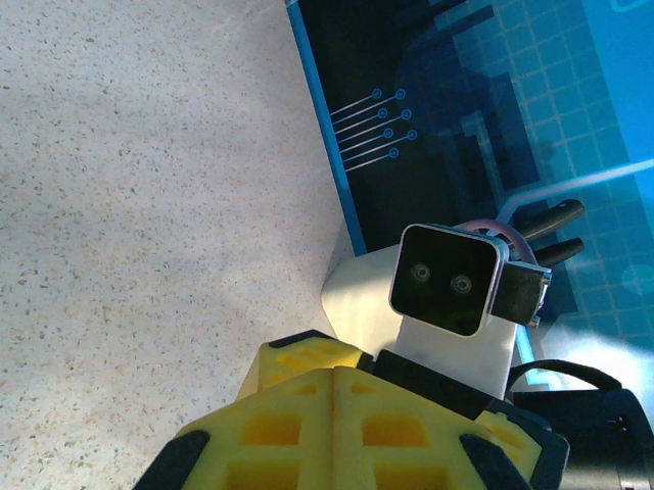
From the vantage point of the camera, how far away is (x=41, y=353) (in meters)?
0.238

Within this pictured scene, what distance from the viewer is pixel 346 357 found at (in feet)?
0.502

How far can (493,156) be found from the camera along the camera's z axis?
24.66 inches

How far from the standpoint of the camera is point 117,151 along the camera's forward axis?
319mm

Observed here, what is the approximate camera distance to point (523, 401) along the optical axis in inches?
8.60

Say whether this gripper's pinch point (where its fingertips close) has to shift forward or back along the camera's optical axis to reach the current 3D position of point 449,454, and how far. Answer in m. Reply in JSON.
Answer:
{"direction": "back", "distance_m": 0.036}

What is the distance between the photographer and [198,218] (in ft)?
1.244

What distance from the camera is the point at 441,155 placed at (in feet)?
2.174

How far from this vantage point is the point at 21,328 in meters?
0.233

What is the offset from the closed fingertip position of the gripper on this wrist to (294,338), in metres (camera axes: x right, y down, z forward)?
(-0.014, 0.003, 0.066)

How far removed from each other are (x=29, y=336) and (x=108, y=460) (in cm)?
9.5

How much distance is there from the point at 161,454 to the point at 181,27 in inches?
18.70

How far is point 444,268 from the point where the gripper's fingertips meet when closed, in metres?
0.093

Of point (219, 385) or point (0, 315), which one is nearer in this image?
point (0, 315)

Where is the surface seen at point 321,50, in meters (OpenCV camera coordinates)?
(-0.011, -0.368, 0.749)

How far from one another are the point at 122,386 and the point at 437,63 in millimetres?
640

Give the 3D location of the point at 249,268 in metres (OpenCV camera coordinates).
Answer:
(-0.082, 0.026, 0.425)

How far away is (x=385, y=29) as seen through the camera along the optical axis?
0.689 m

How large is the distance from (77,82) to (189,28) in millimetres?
182

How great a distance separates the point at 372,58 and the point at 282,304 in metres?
0.488

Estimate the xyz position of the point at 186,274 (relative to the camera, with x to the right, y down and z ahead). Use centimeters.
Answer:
(-12.3, 2.6, 34.9)

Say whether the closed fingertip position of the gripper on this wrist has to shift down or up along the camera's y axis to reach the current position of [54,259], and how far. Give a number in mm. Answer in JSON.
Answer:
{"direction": "up", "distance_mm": 24}

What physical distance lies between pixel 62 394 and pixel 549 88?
2.232 ft

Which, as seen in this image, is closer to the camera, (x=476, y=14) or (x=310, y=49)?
(x=476, y=14)

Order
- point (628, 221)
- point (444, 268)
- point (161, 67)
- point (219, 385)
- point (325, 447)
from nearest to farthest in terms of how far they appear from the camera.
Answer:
point (325, 447), point (444, 268), point (219, 385), point (161, 67), point (628, 221)

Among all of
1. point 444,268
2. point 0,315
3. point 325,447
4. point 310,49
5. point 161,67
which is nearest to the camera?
point 325,447

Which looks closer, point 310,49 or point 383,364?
point 383,364
